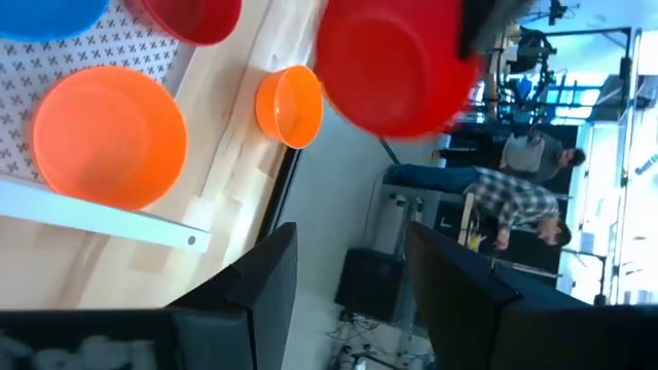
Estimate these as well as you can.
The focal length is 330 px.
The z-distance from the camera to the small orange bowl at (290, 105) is 20.9 in.
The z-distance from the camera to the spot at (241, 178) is 18.4 in.
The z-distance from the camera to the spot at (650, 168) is 125.5 in.
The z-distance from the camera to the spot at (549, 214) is 103.7 in.
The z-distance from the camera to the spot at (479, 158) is 150.6 in.
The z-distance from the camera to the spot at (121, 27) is 12.0 in.
